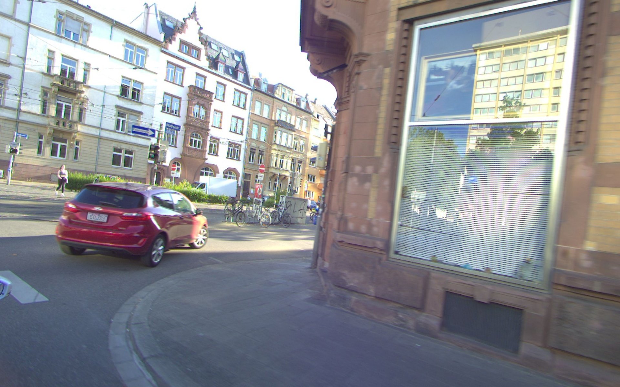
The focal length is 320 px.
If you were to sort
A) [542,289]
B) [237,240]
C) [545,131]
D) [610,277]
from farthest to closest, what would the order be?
1. [237,240]
2. [545,131]
3. [542,289]
4. [610,277]

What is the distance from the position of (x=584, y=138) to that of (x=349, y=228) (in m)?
2.78

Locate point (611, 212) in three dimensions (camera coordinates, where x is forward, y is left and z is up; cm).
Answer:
(306, -288, -9)

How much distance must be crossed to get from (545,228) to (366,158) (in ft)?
7.38

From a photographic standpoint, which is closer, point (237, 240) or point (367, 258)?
point (367, 258)

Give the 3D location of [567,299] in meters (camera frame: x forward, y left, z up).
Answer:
(3.13, -2.52, -0.92)

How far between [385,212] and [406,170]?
2.05 ft

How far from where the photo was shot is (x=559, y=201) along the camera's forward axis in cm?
326

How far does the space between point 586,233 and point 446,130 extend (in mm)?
1812

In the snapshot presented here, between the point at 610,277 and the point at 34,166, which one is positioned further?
the point at 34,166

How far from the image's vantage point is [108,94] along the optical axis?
35.2 m

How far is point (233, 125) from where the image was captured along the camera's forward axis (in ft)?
156

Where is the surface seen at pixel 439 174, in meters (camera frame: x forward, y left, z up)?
(4.26, -1.71, 0.36)

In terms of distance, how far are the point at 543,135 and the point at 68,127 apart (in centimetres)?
4022

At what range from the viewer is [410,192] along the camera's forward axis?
4425 mm

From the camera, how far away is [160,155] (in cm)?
1175

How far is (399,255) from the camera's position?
14.4 feet

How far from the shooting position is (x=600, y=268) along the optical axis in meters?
3.07

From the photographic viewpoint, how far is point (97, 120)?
34424 mm

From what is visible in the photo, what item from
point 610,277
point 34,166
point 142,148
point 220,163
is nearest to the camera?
point 610,277

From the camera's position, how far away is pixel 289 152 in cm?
5488

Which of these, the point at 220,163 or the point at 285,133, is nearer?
the point at 220,163

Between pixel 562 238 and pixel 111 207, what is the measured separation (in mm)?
6252
